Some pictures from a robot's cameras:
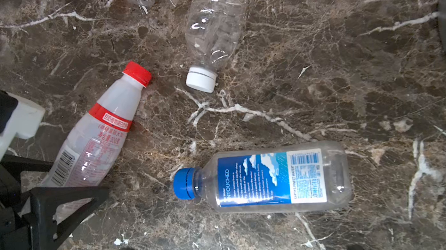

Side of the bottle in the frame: right.
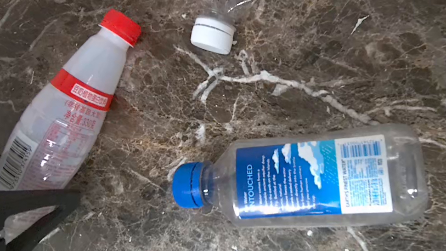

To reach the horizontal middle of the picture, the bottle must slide left.
